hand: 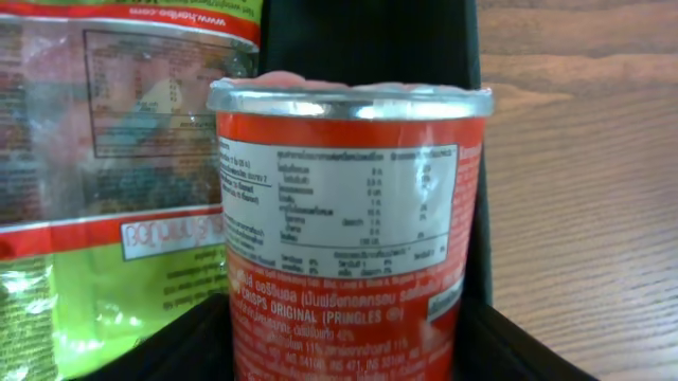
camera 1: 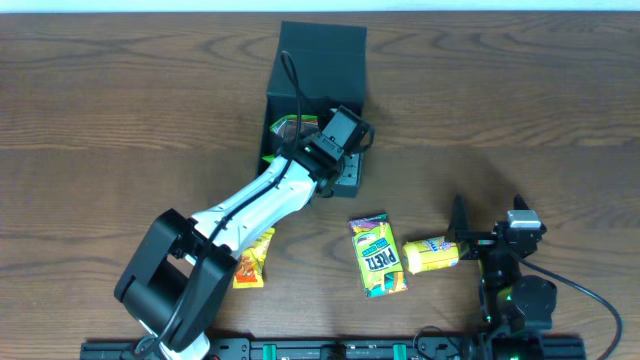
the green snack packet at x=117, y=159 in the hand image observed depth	11.3 cm
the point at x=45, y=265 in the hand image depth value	10.1 cm
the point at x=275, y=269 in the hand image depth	6.9 cm
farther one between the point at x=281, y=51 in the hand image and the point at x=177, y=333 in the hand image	the point at x=281, y=51 in the hand image
